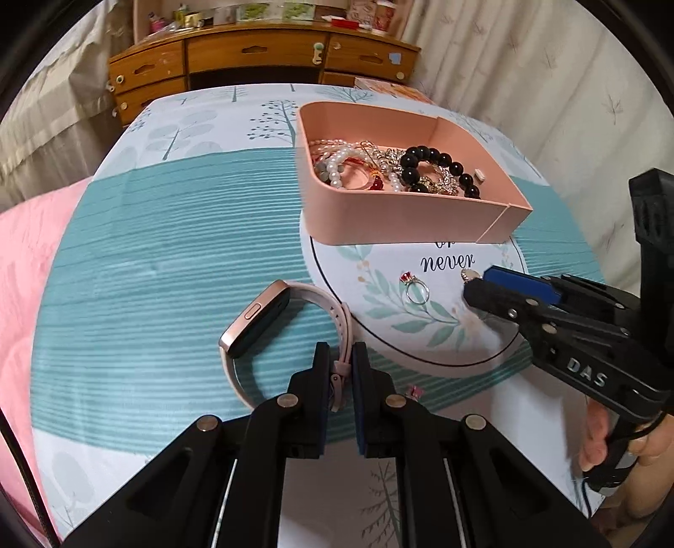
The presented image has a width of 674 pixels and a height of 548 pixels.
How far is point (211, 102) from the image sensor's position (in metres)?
0.249

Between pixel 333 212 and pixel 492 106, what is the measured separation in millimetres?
678

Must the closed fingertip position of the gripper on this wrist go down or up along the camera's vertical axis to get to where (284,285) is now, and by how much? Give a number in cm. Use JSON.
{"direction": "up", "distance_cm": 3.5}

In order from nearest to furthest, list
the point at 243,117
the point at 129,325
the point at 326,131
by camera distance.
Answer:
the point at 129,325
the point at 326,131
the point at 243,117

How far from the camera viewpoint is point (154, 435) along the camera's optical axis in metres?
0.092

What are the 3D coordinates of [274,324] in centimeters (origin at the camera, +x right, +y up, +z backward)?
(-3.2, -2.0, -13.4)

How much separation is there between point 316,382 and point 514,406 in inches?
5.63

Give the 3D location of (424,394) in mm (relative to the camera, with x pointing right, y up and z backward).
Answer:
(49, -60, -128)

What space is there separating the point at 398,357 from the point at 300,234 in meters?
0.097

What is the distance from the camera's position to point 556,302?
0.403 feet

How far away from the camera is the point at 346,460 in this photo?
106 millimetres

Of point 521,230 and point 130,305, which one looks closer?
point 130,305

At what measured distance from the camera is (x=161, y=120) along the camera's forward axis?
0.219 m

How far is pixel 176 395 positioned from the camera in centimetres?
10.5

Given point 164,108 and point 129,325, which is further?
point 164,108

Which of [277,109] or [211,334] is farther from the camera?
[277,109]

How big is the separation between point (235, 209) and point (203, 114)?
18.8 cm

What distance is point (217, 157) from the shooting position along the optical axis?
0.192 meters

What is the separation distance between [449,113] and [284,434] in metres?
0.512

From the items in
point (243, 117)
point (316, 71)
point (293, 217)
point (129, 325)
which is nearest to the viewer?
point (129, 325)

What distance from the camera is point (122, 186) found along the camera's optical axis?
0.529ft

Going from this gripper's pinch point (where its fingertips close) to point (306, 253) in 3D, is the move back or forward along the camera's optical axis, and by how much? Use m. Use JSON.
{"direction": "forward", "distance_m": 0.028}

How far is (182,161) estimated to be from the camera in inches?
7.25

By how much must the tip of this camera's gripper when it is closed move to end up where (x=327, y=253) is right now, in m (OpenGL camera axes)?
(-0.005, 0.055, -0.030)

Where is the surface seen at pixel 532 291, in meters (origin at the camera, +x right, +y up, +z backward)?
(0.130, -0.003, -0.135)

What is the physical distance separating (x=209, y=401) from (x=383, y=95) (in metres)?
0.452

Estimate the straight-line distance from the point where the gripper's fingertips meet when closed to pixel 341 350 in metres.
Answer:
0.008
